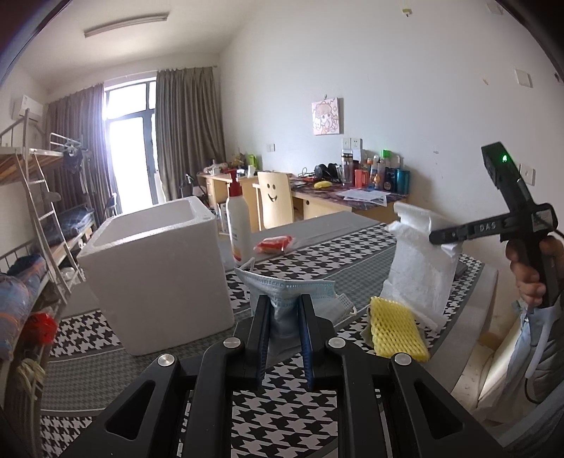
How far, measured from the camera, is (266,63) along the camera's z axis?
6.108 feet

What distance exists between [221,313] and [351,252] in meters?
0.333

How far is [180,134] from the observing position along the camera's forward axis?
3049 millimetres

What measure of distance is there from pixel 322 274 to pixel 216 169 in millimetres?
2722

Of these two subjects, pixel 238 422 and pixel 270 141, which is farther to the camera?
pixel 270 141

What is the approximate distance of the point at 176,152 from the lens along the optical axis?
312.5 cm

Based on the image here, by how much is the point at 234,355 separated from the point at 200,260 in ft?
0.601

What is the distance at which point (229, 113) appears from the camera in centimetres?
302.0

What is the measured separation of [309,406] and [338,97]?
1.788m

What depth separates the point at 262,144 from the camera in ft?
8.021

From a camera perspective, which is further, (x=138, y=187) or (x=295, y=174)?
(x=138, y=187)

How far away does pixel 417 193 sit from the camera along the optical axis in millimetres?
1120

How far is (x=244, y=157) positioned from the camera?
112.91 inches

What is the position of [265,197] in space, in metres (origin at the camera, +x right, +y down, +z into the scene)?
(-0.127, -0.325, 1.459)

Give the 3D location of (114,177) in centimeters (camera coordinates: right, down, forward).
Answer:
(-285.0, -115.1, 269.4)

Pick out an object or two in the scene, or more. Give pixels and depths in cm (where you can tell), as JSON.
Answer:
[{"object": "yellow foam net", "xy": [397, 328]}, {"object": "houndstooth table", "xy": [133, 372], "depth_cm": 19.9}, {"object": "blue face mask", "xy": [293, 291], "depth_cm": 11.1}]

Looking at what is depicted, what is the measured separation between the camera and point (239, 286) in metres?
0.390

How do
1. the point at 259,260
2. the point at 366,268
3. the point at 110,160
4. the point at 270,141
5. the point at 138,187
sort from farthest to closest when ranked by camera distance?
the point at 138,187 → the point at 110,160 → the point at 270,141 → the point at 259,260 → the point at 366,268
